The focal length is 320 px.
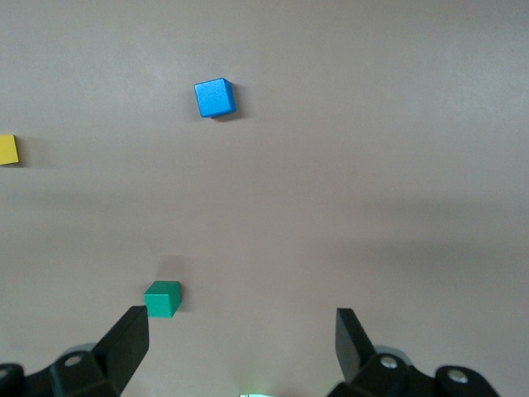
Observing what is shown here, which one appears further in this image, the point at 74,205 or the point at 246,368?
the point at 246,368

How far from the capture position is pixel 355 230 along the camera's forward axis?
0.565 meters

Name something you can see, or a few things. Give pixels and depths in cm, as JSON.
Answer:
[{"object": "green cube", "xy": [162, 299], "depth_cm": 57.5}]

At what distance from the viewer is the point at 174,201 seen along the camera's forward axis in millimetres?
578

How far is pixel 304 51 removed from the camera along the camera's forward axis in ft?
1.648

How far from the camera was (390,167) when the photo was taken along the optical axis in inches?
21.04

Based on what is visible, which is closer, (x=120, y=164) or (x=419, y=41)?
(x=419, y=41)

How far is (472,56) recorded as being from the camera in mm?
485

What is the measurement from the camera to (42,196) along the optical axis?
0.596 metres

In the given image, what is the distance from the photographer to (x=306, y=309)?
0.610 metres

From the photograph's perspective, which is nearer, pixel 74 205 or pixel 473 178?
pixel 473 178

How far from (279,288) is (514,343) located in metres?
0.452

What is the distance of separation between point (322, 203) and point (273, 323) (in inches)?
10.14

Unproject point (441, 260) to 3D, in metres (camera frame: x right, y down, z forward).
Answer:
(0.312, 0.107, 0.565)

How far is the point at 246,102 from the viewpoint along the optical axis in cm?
52.8

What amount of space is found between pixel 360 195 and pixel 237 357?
0.408 meters

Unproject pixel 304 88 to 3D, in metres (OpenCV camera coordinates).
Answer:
(0.061, -0.180, 0.515)

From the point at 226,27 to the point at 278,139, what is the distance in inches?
7.58
